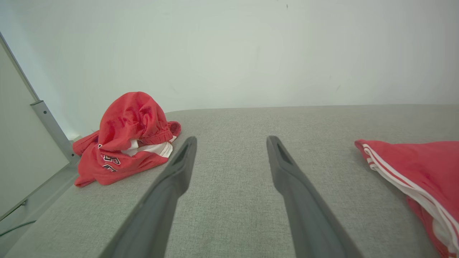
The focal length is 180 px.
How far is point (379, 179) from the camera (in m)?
0.224
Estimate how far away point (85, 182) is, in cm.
29.1
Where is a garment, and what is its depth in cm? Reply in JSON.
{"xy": [124, 149], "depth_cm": 25.1}
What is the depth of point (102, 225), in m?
0.220
